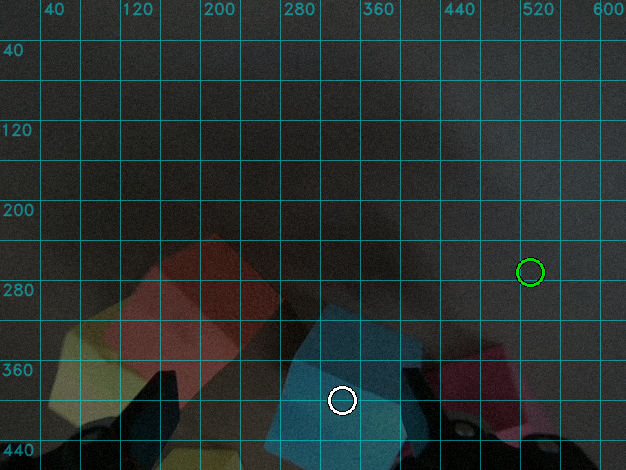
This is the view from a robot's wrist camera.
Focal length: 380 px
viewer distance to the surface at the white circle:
16.4 cm
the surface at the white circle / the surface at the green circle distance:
11.1 cm
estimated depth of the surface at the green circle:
18.6 cm
